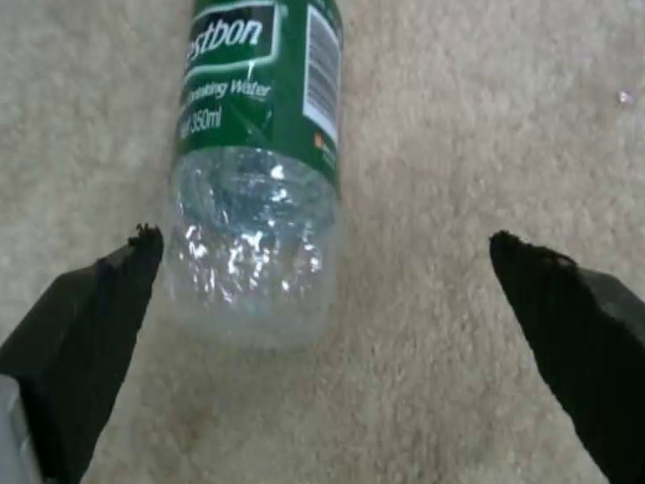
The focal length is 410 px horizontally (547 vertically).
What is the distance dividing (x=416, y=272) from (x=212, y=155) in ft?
0.306

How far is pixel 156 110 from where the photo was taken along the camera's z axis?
0.163 metres

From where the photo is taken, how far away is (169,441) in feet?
0.474

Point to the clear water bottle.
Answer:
(258, 159)

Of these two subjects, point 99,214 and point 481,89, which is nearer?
point 99,214

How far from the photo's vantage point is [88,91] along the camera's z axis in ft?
0.521

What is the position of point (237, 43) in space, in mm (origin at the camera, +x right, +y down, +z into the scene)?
(-27, -47, 126)

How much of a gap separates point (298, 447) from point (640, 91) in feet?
0.696

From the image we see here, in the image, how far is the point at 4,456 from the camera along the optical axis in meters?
0.057

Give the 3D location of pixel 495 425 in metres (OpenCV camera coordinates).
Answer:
(0.070, 0.056, 0.169)

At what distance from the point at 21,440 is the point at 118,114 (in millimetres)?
121

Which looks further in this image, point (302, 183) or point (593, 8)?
point (593, 8)

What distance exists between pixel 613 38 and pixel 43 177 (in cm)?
27.1

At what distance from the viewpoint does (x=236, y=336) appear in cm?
15.0

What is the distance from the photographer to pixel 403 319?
0.554 feet

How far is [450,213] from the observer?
7.12 inches

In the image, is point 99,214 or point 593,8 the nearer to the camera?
point 99,214

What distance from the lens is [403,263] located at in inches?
6.81
